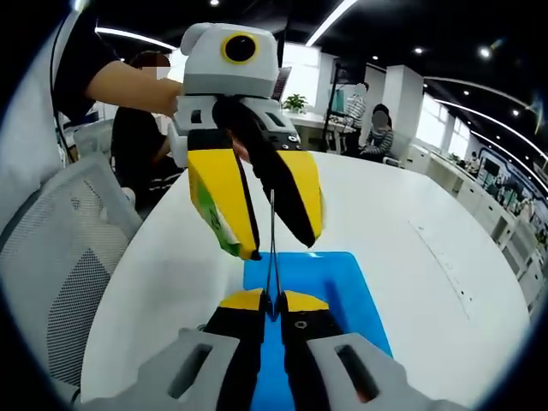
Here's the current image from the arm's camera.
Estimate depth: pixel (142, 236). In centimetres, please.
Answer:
24
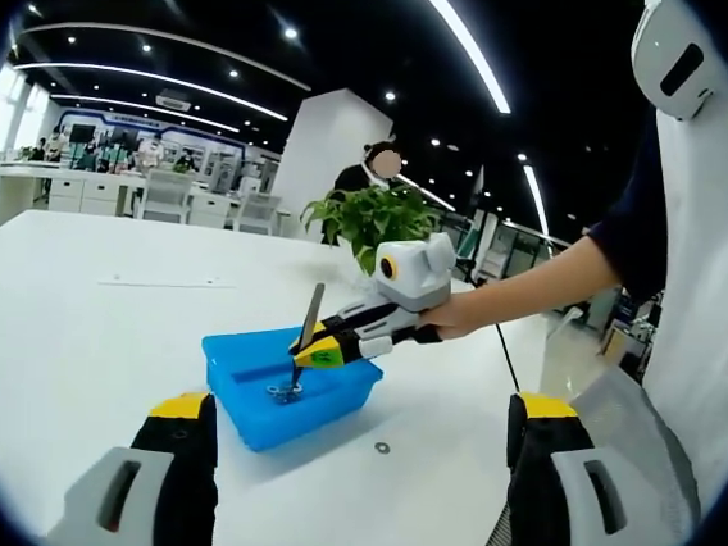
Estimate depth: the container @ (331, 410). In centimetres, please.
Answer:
24
